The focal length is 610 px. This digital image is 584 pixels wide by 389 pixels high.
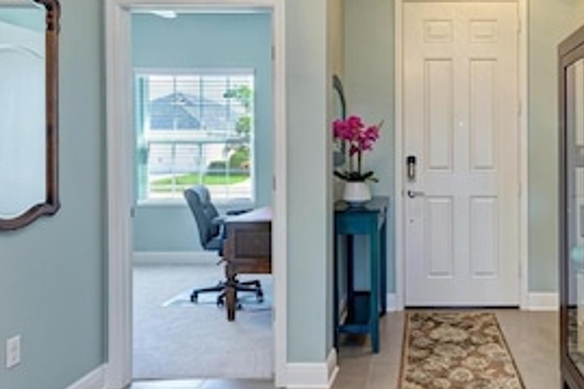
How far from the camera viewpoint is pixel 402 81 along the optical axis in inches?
182

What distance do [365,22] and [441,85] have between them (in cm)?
76

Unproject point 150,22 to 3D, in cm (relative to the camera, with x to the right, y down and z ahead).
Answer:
(-155, -201, 757)

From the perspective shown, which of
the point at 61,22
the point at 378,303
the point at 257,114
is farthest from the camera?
the point at 257,114

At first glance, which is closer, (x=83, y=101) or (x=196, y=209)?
(x=83, y=101)

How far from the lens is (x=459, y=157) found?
15.1 ft

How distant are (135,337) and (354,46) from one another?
2609 millimetres

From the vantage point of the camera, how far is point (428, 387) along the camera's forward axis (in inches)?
128

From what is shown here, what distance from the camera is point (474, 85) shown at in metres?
4.55

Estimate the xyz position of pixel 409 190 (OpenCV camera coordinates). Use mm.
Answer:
(925, -35, 4668)

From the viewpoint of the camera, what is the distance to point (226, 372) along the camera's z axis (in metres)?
3.78

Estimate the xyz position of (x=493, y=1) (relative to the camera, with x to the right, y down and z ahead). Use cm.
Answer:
(156, -150, 446)

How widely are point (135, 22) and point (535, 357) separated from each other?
5877mm

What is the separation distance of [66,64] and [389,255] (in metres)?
2.60

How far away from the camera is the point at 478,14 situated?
4498 millimetres

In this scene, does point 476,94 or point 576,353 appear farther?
point 476,94

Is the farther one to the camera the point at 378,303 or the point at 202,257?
the point at 202,257

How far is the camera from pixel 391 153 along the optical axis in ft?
15.3

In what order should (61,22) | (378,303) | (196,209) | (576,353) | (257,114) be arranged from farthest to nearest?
1. (257,114)
2. (196,209)
3. (378,303)
4. (61,22)
5. (576,353)

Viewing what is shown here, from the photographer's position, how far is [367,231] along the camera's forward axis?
3.71m

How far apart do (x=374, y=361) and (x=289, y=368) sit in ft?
1.95

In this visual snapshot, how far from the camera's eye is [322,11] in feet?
10.7

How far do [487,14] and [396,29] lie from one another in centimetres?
72
